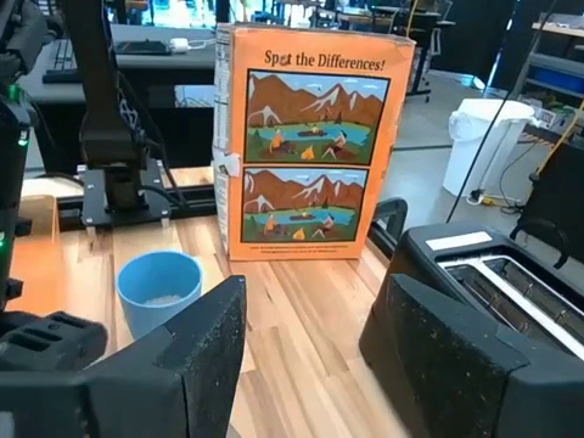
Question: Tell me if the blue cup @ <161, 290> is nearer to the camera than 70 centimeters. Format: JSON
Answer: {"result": true}

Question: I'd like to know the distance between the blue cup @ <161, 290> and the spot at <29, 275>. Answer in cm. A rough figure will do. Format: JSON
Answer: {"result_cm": 20}

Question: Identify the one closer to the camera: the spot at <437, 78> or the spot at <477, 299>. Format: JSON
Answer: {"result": "spot at <477, 299>"}

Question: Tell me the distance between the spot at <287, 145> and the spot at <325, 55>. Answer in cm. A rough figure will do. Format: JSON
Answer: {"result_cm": 11}

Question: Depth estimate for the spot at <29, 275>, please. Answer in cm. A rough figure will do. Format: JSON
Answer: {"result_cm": 48}

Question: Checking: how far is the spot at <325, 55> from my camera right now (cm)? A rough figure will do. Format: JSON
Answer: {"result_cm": 43}

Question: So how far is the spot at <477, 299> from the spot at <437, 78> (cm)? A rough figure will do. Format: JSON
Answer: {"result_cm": 597}

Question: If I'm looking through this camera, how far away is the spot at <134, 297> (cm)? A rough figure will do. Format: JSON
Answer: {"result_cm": 39}

